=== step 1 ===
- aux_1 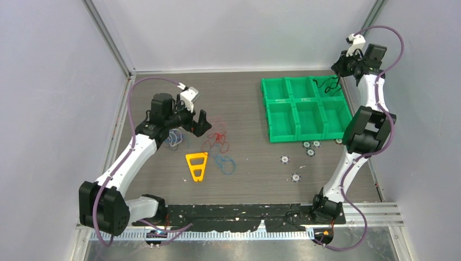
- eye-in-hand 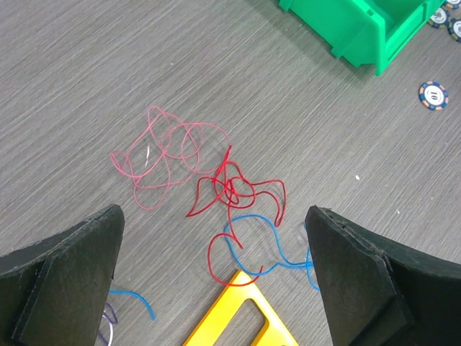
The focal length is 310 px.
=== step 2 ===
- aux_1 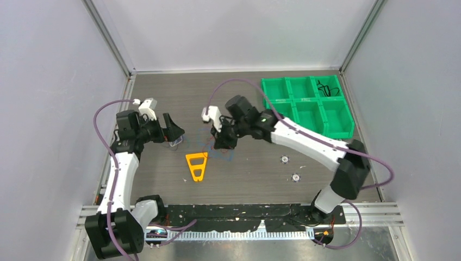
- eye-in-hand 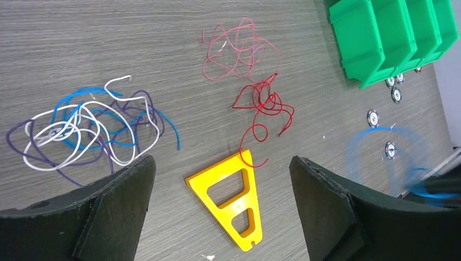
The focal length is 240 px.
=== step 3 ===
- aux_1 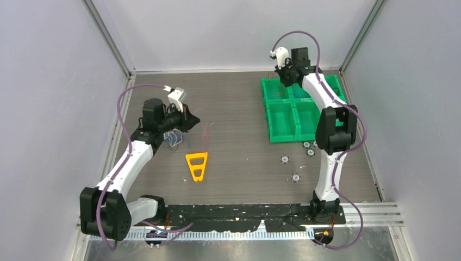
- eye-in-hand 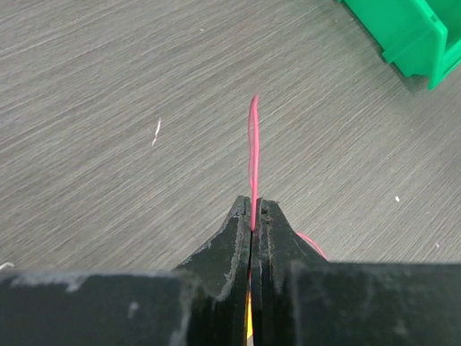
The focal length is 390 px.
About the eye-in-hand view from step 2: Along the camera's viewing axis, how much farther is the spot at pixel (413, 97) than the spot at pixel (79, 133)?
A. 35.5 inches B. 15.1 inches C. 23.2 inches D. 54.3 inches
B. 15.1 inches
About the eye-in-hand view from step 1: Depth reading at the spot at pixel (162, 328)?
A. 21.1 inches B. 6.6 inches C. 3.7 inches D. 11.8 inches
D. 11.8 inches
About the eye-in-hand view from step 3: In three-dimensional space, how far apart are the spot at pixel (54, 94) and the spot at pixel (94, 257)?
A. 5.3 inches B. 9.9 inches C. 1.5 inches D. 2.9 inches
A. 5.3 inches
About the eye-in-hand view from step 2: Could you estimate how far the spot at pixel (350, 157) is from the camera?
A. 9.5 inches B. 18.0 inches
B. 18.0 inches
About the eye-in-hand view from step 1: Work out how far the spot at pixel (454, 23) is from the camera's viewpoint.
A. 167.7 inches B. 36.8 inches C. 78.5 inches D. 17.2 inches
D. 17.2 inches
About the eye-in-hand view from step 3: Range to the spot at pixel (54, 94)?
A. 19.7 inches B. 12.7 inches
B. 12.7 inches
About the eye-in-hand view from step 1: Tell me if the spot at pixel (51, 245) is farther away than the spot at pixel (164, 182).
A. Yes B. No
B. No
